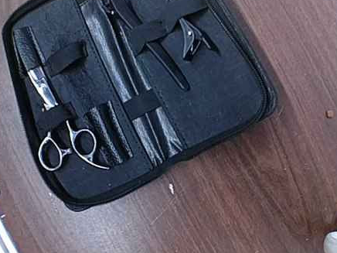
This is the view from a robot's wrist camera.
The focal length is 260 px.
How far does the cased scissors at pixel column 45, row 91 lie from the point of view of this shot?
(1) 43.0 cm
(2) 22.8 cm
(2)
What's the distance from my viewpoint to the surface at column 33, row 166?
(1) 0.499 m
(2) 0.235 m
(2)
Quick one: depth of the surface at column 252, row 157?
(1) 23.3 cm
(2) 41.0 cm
(1)
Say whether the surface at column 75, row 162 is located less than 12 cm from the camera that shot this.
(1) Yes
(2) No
(2)
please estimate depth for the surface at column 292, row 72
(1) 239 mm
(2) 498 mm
(1)
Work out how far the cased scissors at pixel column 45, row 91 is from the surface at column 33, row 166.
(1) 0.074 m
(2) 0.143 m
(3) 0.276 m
(1)
